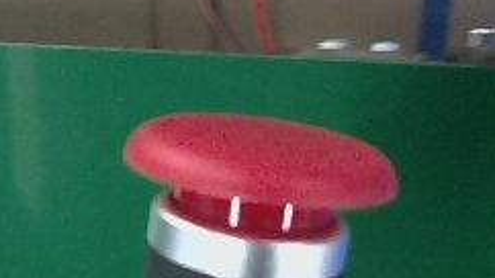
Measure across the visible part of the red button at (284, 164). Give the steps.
Physical size ≈ 4.2 cm
Edge pixels: (125, 145), (395, 178)
Size in pixels = sqrt((395 - 125)^2 + (178 - 145)^2) = 272 px
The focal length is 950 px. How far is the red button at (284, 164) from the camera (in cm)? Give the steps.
Distance = focal length * physical size / size in pixels = 950 * 4.2 / 272 = 14.7 cm
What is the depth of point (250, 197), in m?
0.14
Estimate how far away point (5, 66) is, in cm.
26.0
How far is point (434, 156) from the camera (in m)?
0.26
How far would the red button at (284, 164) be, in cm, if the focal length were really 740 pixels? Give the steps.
Distance = focal length * physical size / size in pixels = 740 * 4.2 / 272 = 11.4 cm
